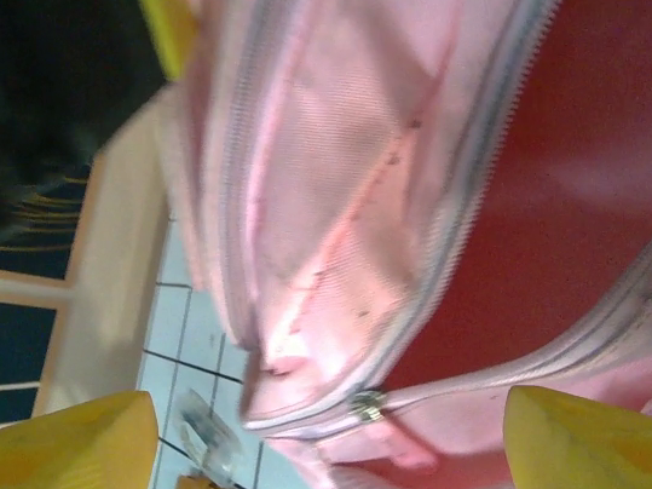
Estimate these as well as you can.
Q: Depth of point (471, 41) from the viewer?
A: 0.117 m.
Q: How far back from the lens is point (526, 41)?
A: 0.109 m.
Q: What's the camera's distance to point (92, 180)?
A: 0.731 m.
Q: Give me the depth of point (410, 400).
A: 0.151 m.
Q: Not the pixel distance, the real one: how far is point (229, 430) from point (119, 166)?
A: 0.467 m.
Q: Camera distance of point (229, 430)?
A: 0.518 m.
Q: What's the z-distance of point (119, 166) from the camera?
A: 0.760 m.
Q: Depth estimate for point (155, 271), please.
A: 0.735 m.
